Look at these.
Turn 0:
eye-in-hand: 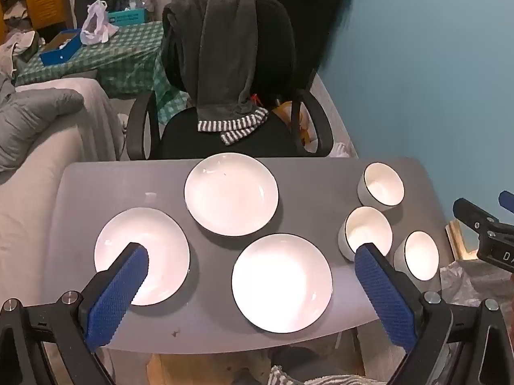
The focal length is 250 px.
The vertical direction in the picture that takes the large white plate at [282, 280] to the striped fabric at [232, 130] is up.
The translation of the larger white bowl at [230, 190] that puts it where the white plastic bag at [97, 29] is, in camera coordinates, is 96.4 cm left, 97.0 cm up and 75.2 cm forward.
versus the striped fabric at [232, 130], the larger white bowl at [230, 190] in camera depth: closer
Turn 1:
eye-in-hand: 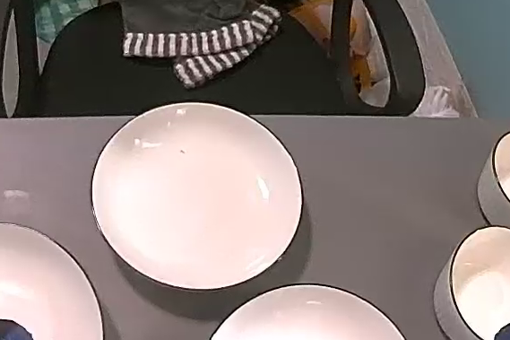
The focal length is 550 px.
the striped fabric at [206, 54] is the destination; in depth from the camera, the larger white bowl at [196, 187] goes farther
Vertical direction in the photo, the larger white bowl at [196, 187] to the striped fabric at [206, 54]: up.
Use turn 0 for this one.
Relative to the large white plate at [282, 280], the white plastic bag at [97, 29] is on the left in the image.
